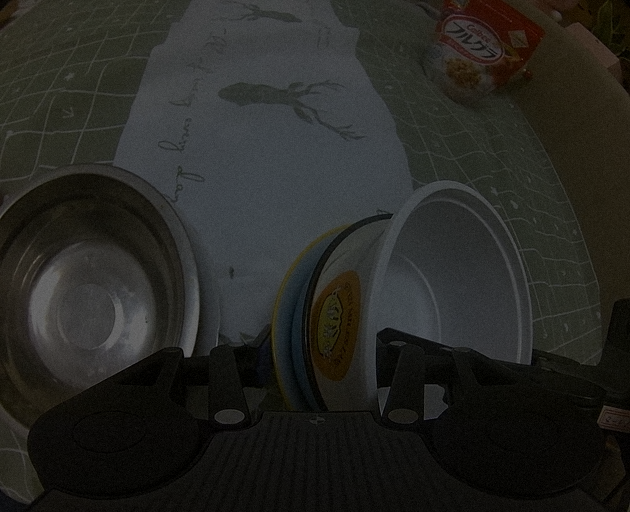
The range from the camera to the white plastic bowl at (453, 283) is 0.18 meters.
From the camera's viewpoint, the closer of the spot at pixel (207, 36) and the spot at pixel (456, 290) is the spot at pixel (456, 290).
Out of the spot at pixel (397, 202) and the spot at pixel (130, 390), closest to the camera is the spot at pixel (130, 390).
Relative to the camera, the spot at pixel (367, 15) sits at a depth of 0.52 meters.
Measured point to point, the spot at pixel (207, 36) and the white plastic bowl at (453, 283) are 0.37 meters apart.
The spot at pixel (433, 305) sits 0.19 meters from the camera.
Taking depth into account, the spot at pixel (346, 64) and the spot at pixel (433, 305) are 0.37 meters apart.
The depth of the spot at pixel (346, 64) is 0.37 meters.
